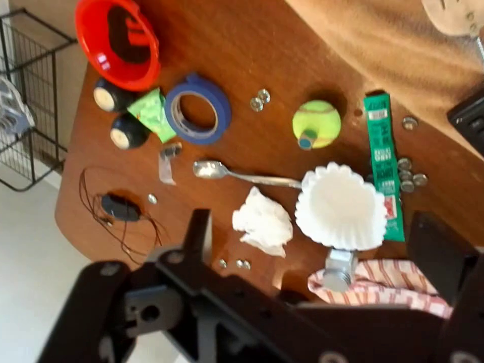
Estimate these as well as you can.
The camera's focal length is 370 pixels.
Teleop here, how wide is the white scalloped bowl so I can set the jaws?
Roughly 12.8 centimeters
